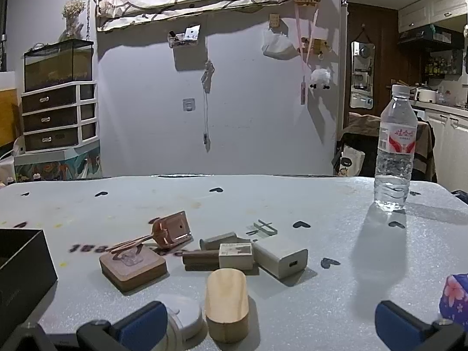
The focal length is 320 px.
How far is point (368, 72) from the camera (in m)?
3.209
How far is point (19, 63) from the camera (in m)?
1.138
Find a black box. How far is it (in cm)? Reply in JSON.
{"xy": [1, 272], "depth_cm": 22.5}
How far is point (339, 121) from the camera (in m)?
1.365
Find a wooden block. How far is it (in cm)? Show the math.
Pixel: (227, 309)
Endpoints: (205, 306), (248, 306)
Size in pixels = 248 − 205 = 43 px
Real size ≈ 3.9 cm
Distance = focal length × real size / size in pixels = 320 × 3.9 / 43 = 29.0 cm
